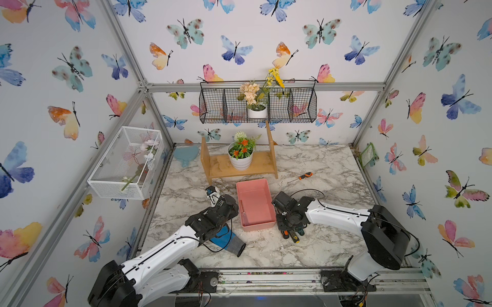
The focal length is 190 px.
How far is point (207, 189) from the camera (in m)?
0.733
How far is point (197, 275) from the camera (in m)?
0.667
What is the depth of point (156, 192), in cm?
106.8
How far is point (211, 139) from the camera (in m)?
1.245
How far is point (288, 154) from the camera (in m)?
1.191
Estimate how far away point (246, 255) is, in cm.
82.1
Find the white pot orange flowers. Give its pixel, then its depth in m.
(241, 151), 0.900 m
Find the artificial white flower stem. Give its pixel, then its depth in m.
(149, 164), 0.710 m
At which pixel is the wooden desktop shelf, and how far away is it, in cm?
(217, 165), 103.5 cm
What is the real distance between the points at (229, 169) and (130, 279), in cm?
66.2
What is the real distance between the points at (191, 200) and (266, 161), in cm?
43.8
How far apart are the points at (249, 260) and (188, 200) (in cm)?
42.0
